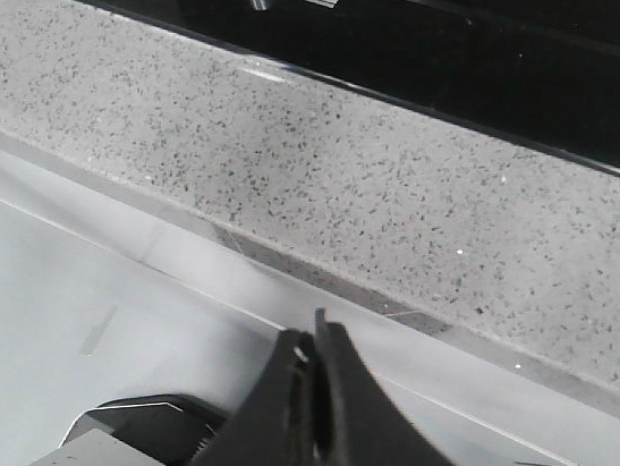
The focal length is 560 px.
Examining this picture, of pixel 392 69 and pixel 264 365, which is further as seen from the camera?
pixel 264 365

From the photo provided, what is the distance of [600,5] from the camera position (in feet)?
0.872

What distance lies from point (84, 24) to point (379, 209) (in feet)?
0.642

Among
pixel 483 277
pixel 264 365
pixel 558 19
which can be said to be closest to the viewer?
pixel 483 277

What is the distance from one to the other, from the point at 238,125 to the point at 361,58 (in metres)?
0.068

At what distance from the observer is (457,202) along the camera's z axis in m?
0.245

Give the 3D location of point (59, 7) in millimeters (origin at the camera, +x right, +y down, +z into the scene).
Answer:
(-141, -127, 312)

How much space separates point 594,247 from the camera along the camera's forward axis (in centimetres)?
23.1

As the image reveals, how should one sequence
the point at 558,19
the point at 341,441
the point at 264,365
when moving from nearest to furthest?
the point at 341,441 < the point at 558,19 < the point at 264,365

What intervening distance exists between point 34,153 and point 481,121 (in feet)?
0.736

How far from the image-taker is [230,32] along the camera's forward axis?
0.949 feet

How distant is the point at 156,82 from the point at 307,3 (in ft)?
0.288

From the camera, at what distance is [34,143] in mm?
281

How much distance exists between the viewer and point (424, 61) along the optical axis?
0.875 feet

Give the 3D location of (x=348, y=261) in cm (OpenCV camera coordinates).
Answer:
(1.7, 1.2, 24.2)

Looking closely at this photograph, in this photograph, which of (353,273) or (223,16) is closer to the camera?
(353,273)

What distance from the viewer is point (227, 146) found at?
269 mm

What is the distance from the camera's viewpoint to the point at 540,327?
223 mm

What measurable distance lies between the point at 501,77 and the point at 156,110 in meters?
0.167

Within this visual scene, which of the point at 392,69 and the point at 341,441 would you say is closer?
the point at 341,441

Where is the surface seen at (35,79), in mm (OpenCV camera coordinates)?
(-146, -81, 296)

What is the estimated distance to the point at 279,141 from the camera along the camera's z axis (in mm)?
266

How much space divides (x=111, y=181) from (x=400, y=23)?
162 mm
